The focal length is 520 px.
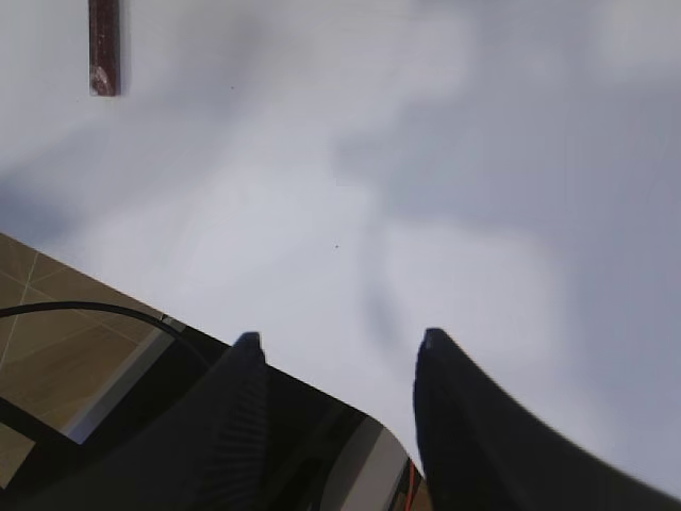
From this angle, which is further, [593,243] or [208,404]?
[593,243]

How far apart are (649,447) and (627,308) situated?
0.07m

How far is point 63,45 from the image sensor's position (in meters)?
0.33

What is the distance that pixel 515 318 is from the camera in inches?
10.94

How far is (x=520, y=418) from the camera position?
81 mm

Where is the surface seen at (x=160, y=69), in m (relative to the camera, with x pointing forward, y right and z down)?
(0.317, -0.110, -0.100)

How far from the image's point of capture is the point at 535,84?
0.27 m

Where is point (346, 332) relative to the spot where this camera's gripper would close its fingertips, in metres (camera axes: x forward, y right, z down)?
(0.178, 0.003, 0.030)

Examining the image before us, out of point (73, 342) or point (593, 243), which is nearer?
point (593, 243)

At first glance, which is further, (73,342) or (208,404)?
(73,342)

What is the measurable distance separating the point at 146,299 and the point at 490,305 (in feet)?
0.68

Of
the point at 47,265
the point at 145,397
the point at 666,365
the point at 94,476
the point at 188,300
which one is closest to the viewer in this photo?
the point at 94,476

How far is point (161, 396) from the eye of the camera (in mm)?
617

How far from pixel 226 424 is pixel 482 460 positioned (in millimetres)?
38

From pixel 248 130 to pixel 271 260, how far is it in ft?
0.25

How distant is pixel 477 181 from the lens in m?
0.28

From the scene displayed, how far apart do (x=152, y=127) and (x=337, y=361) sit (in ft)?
0.59

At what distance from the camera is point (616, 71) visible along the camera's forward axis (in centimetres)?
26.1

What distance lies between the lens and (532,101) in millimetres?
270

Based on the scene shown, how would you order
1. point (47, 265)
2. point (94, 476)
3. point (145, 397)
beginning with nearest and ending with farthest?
point (94, 476) → point (145, 397) → point (47, 265)

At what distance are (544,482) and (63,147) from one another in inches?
13.73

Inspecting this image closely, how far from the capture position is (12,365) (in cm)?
127.1

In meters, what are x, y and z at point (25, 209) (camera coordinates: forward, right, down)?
(0.343, -0.207, -0.017)

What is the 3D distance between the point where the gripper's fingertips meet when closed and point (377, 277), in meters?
0.17

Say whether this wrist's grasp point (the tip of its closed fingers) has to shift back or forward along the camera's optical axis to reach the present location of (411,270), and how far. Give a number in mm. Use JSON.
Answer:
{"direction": "forward", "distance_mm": 168}

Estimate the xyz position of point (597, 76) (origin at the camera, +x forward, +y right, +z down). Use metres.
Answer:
(0.263, 0.127, -0.079)

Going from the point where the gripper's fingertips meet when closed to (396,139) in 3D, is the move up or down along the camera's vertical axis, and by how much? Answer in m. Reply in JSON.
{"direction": "up", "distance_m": 0.078}
